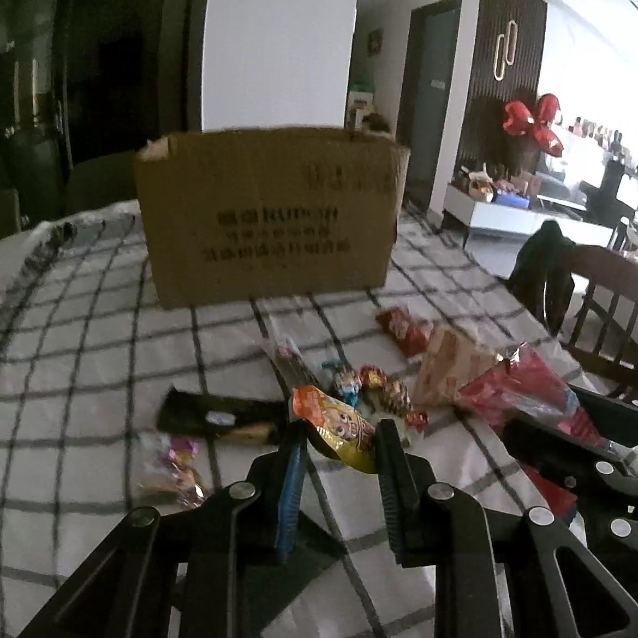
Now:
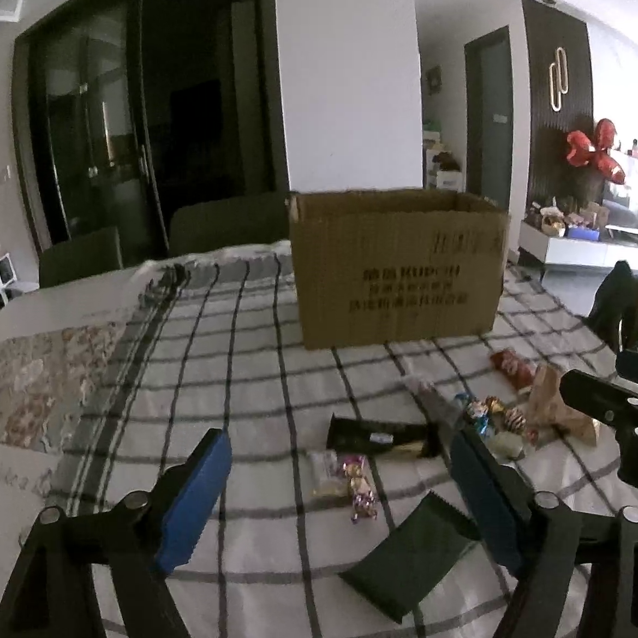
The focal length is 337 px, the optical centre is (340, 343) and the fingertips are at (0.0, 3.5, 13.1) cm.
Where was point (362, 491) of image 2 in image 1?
[185, 488]
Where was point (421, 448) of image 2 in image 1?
[266, 433]
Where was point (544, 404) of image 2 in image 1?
[439, 377]
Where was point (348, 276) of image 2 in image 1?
[200, 220]
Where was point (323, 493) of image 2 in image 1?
[147, 487]
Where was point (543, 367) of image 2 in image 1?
[440, 330]
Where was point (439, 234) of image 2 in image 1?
[311, 168]
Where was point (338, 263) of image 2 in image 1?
[188, 206]
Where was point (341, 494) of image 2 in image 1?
[167, 489]
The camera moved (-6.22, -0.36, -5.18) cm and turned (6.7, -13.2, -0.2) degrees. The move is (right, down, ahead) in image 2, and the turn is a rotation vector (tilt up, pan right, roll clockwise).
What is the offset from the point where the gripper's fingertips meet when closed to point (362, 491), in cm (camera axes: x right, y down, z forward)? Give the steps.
Same point in image 1: (185, 488)
Lens distortion: too large to triangulate
Depth by eye ≈ 21.4 cm
Right of the camera ≈ 1.5 cm
Down from the camera ≈ 10.1 cm
From the fingertips = (right, down, depth) - fingertips = (1.5, 10.1, 21.4) - (0.0, 3.5, 13.1) = (1.5, 6.6, 8.3) cm
Would the fingertips close on that exact spot? no
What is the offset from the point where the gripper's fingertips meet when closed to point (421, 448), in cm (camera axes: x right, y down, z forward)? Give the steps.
Same point in image 1: (266, 433)
Lens distortion: too large to triangulate
Depth by eye ≈ 24.6 cm
Right of the camera ≈ 6.2 cm
Down from the camera ≈ 8.1 cm
From the fingertips = (right, down, depth) - fingertips = (6.2, 8.1, 24.6) - (0.0, 3.5, 13.1) = (6.2, 4.6, 11.5) cm
Would the fingertips close on that exact spot? no
